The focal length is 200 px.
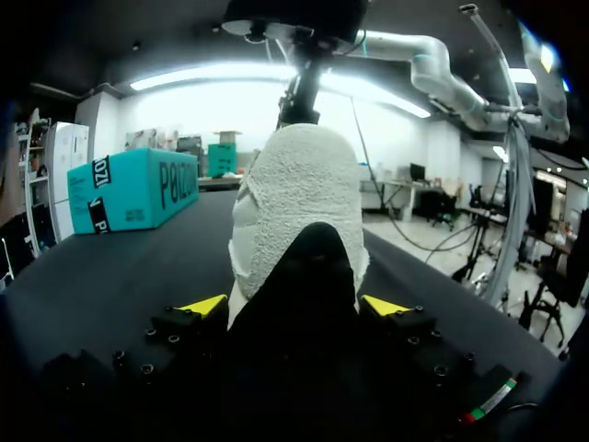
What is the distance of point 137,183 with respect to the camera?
0.879ft

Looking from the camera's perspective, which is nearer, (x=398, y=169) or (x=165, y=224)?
(x=165, y=224)

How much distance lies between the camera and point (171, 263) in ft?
0.63

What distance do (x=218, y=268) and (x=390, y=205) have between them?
3.90 m

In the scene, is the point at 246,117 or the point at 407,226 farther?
the point at 407,226

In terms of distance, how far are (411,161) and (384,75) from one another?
2.05 metres

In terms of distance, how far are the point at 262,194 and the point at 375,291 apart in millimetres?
133

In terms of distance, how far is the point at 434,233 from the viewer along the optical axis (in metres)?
2.69

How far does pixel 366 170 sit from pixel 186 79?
11.654ft

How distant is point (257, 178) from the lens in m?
0.09

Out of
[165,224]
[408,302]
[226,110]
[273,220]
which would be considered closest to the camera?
[273,220]

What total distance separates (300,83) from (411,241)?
279.3 cm

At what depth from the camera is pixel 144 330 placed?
0.302ft

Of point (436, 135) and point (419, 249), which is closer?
point (419, 249)

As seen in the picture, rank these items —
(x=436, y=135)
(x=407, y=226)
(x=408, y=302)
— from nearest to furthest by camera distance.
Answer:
(x=408, y=302) → (x=407, y=226) → (x=436, y=135)

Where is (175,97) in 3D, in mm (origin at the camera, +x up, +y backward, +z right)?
(2176, -2277, -2027)

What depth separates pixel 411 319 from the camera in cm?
6.2

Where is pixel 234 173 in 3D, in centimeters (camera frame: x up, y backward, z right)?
(75.0, -262.6, -87.5)

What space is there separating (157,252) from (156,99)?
12.121ft

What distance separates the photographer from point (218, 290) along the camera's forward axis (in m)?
0.16

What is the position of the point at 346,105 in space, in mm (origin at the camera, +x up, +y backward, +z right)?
(2250, -3044, 956)

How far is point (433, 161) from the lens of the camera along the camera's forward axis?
144.44 inches

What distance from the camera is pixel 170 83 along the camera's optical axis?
215.1 centimetres
